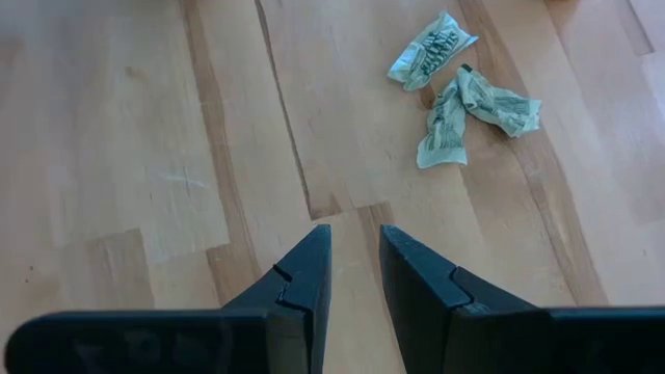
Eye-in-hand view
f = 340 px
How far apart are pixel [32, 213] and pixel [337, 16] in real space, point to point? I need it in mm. Around 198 mm.
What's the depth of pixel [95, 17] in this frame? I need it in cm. Close to 19.5 cm.
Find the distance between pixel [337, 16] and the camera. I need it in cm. It's about 20.2 cm away.
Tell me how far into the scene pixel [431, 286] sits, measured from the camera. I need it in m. Looks like 0.069 m.
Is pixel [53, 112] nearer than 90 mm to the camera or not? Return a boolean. false
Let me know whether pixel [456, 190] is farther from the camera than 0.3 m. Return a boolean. false
